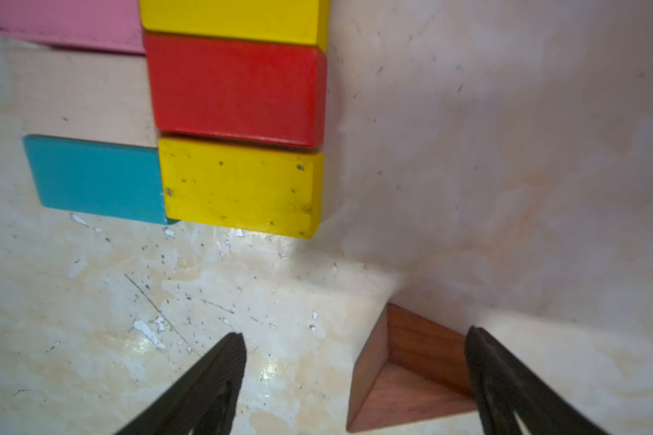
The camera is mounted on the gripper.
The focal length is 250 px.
- What 3D move, in the hand's own frame, puts the fingertips on the yellow block @ (239, 186)?
- 0.045 m to the left / 0.048 m up / 0.028 m forward.
- To aim at the brown triangle @ (408, 373), where should the TCP go, across and up or down?
- 0.020 m to the right / 0.009 m down.
